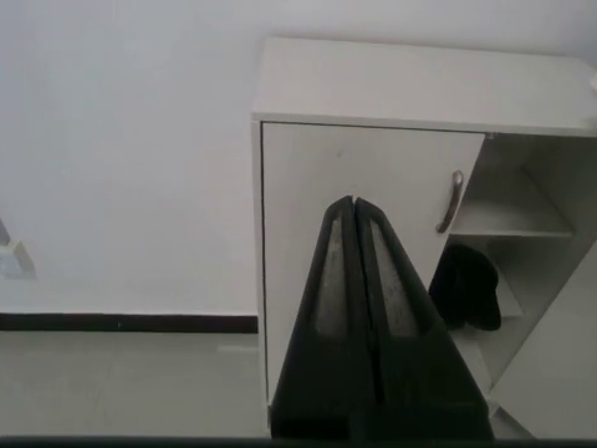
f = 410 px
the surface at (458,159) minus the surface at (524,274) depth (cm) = -14.9
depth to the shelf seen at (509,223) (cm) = 29.6
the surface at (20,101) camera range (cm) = 32.7
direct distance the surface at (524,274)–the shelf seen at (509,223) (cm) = 9.1
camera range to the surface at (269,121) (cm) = 19.2
